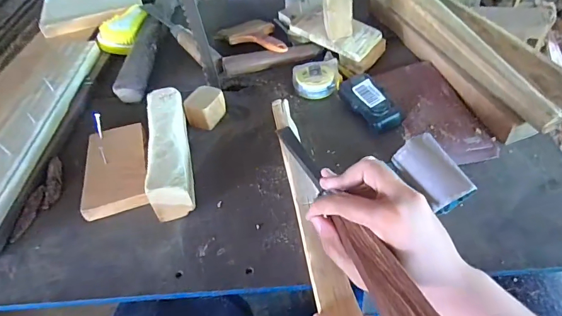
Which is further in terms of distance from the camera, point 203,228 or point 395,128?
point 395,128

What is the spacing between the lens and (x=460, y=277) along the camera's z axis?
28.4cm

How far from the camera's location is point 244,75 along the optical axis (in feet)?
2.00

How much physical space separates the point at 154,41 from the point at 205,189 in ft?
1.05

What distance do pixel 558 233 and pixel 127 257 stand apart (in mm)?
446

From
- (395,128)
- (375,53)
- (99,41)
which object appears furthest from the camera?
(99,41)

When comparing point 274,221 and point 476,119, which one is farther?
point 476,119

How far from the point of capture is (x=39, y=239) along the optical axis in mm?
442

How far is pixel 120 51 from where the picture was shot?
66.4 centimetres

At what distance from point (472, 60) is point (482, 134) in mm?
102

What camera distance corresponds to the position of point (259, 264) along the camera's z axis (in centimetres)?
39.1

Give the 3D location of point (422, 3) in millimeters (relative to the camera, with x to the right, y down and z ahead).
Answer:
(216, -235, 561)

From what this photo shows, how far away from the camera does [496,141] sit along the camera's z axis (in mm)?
463

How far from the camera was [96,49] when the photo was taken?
655 millimetres

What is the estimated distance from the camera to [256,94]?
0.57m

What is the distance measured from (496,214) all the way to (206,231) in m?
0.31

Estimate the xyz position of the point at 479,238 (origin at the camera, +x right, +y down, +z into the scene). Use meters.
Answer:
(0.205, 0.083, 0.379)

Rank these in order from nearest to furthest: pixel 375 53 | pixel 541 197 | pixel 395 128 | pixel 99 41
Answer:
pixel 541 197 → pixel 395 128 → pixel 375 53 → pixel 99 41

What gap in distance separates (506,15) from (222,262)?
1183 millimetres

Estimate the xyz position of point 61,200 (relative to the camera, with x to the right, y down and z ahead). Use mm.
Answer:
(-253, 49, 470)

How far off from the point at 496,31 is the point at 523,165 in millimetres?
248

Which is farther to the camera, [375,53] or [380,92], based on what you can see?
[375,53]

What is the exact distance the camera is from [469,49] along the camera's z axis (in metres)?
0.49
